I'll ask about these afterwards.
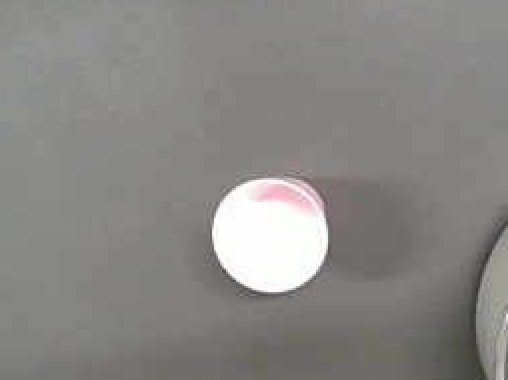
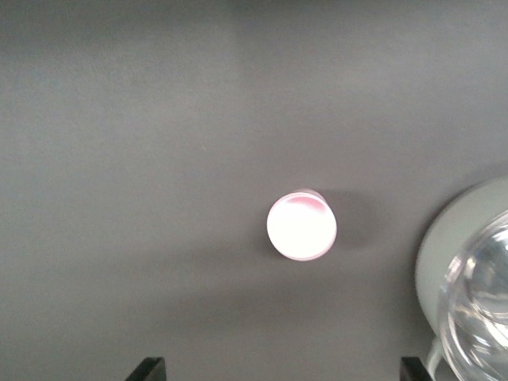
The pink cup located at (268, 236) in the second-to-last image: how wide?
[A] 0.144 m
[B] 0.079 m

[B] 0.079 m

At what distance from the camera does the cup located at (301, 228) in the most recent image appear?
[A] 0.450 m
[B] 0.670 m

[A] 0.450 m

